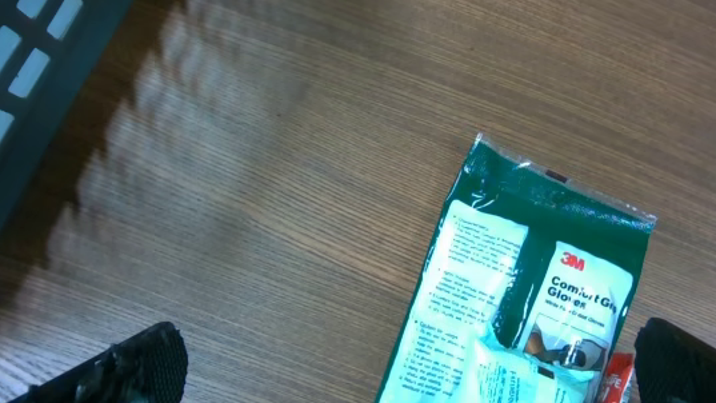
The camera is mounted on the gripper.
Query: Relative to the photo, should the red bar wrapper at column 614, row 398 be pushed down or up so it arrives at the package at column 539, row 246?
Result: up
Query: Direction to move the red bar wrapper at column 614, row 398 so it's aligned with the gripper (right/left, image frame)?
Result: left
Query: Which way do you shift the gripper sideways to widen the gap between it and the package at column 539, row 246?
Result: left
